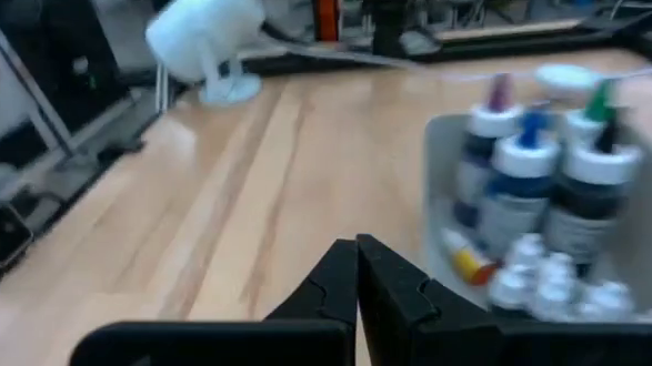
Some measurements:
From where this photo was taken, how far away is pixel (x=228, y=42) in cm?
52.6
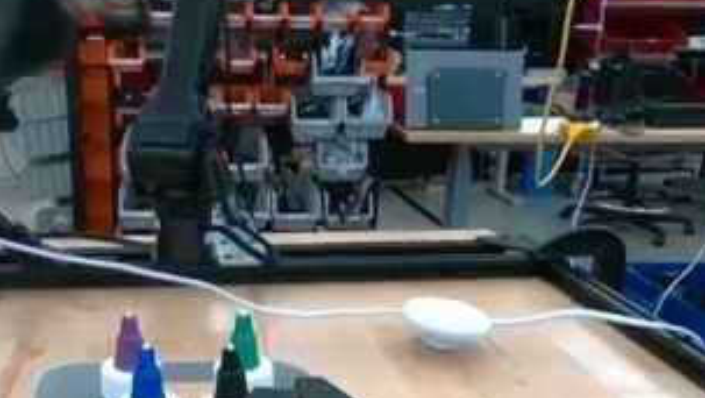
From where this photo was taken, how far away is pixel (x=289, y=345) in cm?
59.6
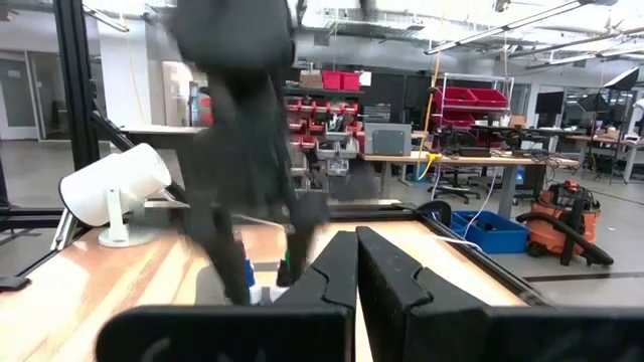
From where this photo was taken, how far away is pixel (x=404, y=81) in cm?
388.9
